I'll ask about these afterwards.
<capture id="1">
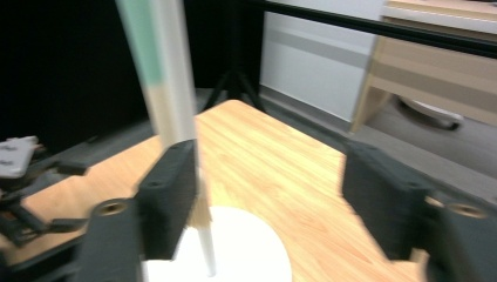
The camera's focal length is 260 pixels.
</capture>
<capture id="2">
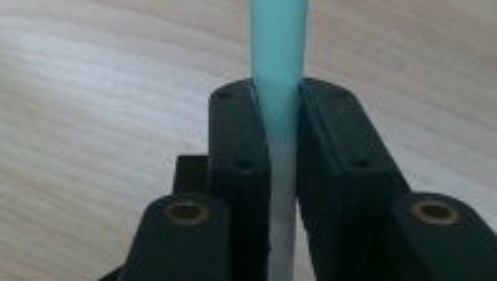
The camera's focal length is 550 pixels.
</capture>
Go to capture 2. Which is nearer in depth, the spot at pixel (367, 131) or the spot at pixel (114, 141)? spot at pixel (367, 131)
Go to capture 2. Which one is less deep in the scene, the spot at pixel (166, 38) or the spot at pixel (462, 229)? spot at pixel (462, 229)
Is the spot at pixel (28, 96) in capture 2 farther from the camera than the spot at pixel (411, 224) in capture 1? Yes.
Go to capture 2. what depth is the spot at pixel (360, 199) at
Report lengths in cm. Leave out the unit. 7.6
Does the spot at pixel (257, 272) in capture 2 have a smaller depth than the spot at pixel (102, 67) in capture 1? Yes.
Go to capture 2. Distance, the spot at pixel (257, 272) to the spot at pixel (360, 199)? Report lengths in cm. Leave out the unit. 1.9
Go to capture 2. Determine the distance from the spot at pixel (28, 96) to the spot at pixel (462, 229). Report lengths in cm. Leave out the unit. 16.9
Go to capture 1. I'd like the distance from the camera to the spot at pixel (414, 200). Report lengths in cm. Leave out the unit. 6.6
